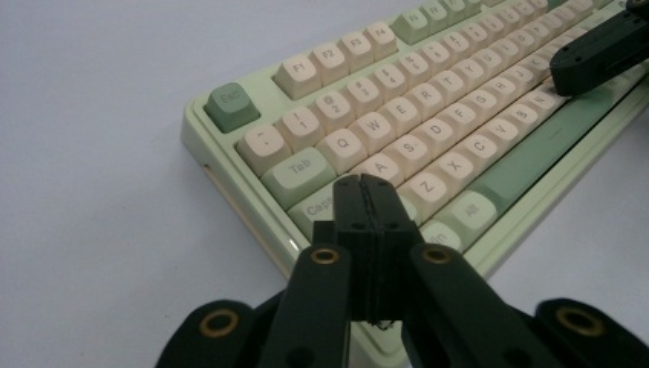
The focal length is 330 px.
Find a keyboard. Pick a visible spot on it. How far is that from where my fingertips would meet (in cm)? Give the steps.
Where the fingertips would meet: pixel (353, 206), depth ~ 11.4 cm
Keyboard: pixel (418, 103), depth ~ 16.7 cm
Forward = object depth - fingertip depth = 16.7 - 11.4 = 5.3 cm
Right of the fingertips ~ 3.8 cm
Down from the fingertips ~ -4.8 cm
Straight-line distance = sqrt(forward**2 + right**2 + down**2) = sqrt(5.3**2 + 3.8**2 + (-4.8)**2) = 8.1 cm
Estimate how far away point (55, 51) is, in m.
0.21
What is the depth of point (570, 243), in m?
0.16
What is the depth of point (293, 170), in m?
0.14
